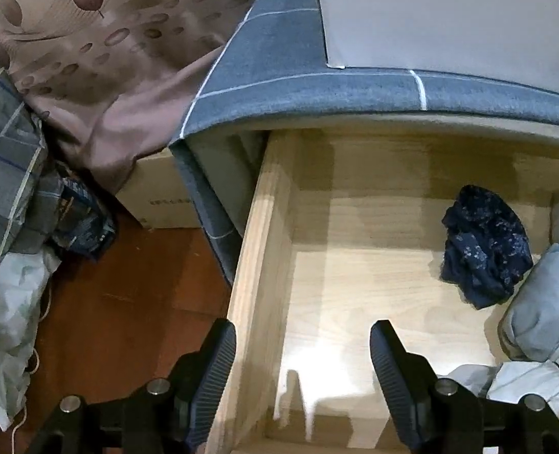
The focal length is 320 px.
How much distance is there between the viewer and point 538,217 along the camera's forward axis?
0.237 m

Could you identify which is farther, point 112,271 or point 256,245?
point 112,271

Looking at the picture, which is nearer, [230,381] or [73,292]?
[230,381]

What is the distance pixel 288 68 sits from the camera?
0.175m

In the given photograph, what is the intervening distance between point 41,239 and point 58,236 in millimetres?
62

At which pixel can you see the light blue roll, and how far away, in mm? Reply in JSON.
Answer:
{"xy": [545, 310], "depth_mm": 158}

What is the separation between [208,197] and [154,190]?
1.397ft

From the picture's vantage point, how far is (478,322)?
20.8cm

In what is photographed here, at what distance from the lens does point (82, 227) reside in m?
0.680

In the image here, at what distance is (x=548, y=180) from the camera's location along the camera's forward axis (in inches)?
9.96

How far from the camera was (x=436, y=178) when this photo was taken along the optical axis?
28.4cm

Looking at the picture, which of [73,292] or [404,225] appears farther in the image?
[73,292]

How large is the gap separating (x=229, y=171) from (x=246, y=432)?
17.4 centimetres

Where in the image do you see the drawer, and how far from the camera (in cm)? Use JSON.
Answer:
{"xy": [266, 297], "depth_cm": 20.1}

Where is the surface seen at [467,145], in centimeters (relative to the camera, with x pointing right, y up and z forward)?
(19.9, 9.0, 28.7)

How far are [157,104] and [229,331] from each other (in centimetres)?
54.8

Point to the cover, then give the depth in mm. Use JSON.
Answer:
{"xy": [266, 57], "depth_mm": 190}

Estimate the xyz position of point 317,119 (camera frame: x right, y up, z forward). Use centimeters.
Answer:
(1.9, 5.5, 15.2)

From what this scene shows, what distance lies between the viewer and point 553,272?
0.567ft

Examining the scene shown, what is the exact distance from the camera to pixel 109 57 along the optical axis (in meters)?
0.483

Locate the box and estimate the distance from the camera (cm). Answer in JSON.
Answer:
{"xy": [486, 16], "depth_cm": 11.1}
